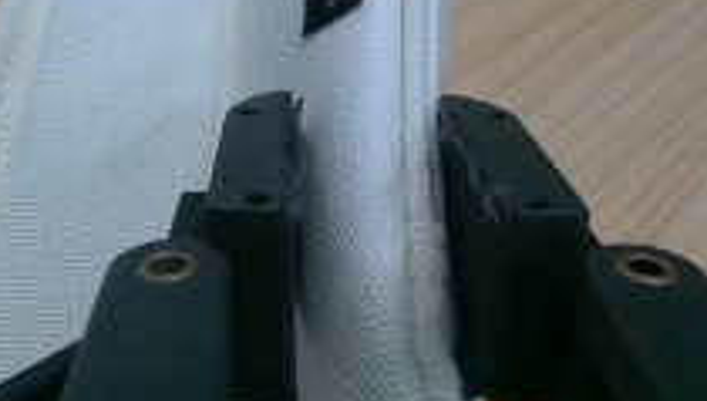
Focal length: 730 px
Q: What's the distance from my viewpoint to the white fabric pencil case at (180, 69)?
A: ~18.7 cm
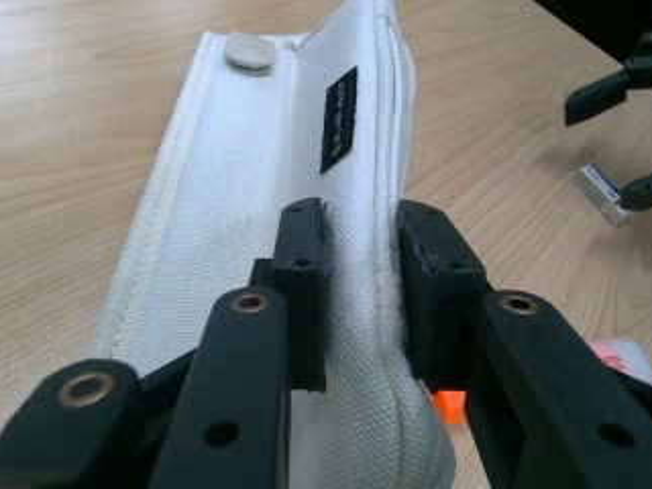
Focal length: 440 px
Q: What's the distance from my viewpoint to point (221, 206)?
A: ~19.1 cm
